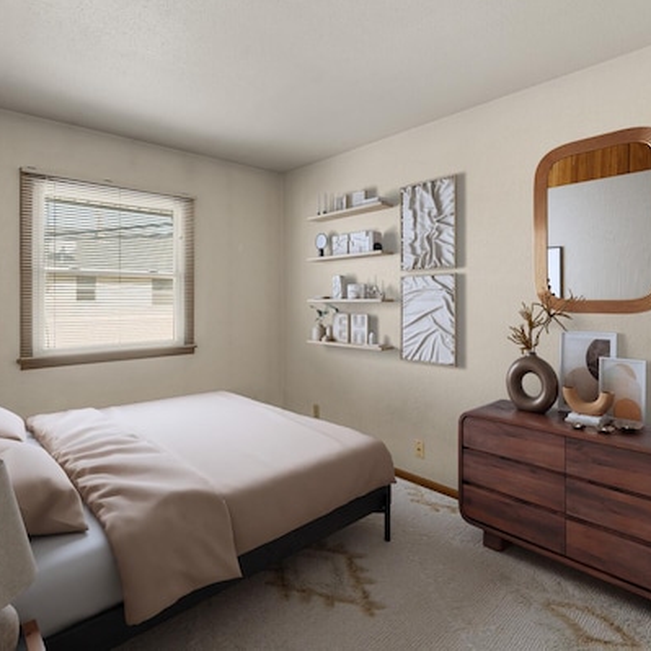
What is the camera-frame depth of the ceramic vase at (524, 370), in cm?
253.5
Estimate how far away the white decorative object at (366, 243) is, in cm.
376.6
